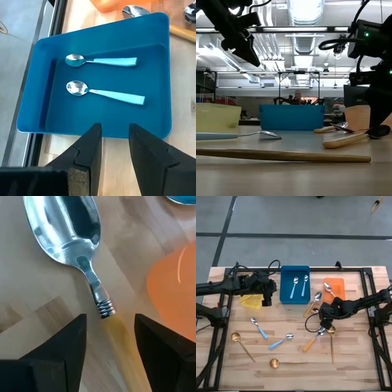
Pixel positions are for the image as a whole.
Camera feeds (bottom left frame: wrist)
Question: To center the orange-handled spoon at (82,250) on the gripper's axis, what sideways and vertical motion is required?
Answer: Left 2.0 cm and up 4.1 cm.

Question: Robot, how far forward along the approach axis is the orange-handled spoon at (82,250) from your fingertips?
Answer: Around 1.7 cm.

